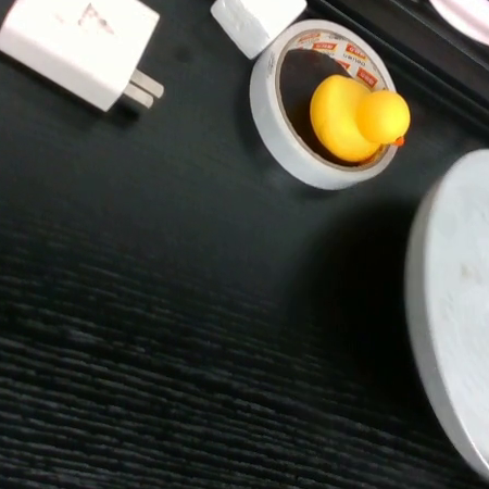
Seen from the camera, is the motion right or left when the hand shifts sideways from where the toy duck is to where the charger is? Answer in JSON. Answer: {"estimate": "left"}
Reading the scene right to left like a line of text, which comes first, the charger or the toy duck? Answer in JSON. Answer: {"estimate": "the toy duck"}
